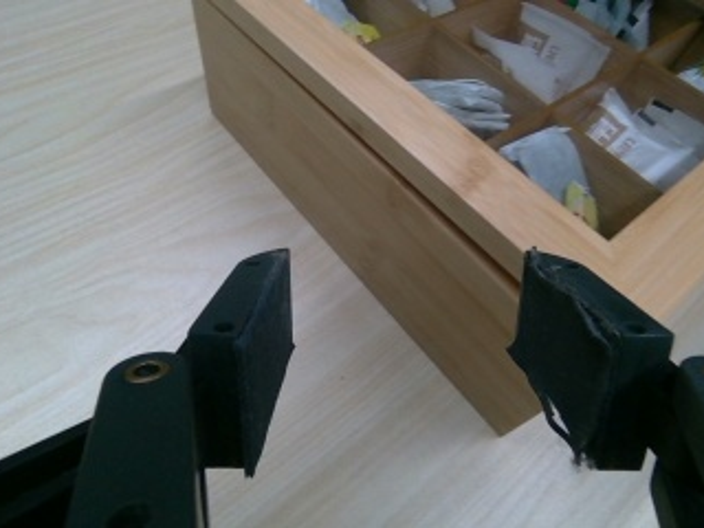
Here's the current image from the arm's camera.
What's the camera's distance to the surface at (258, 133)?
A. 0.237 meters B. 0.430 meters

A

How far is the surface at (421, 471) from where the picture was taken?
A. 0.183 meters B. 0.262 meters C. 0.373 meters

A

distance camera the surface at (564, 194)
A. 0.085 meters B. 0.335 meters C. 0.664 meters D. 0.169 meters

D

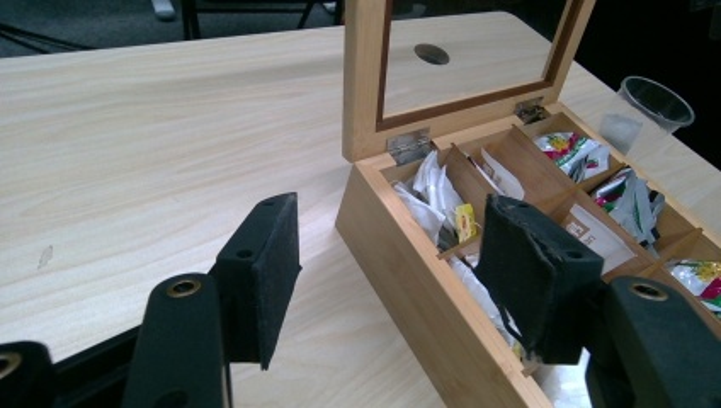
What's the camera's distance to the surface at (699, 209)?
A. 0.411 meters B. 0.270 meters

A

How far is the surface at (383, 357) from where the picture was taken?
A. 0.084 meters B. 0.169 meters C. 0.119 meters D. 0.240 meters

D

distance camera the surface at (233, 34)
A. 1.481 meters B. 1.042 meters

A

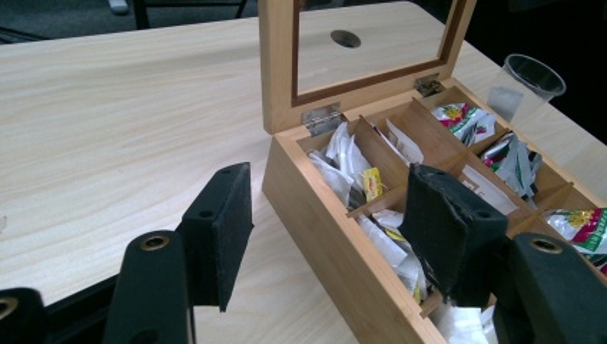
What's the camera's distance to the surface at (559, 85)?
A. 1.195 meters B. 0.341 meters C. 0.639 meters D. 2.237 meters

B

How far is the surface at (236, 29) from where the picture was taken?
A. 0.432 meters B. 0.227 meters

A

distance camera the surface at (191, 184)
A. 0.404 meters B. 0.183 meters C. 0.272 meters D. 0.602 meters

C

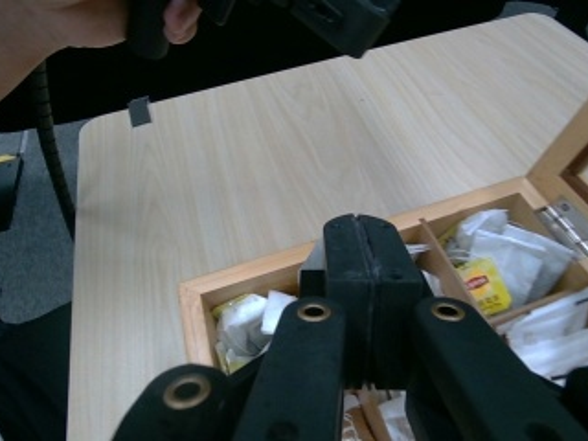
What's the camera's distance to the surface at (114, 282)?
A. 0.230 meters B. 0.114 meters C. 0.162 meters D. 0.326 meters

D

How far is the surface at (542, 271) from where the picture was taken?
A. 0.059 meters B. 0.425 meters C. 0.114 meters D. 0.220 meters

D

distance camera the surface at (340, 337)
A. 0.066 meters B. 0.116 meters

A

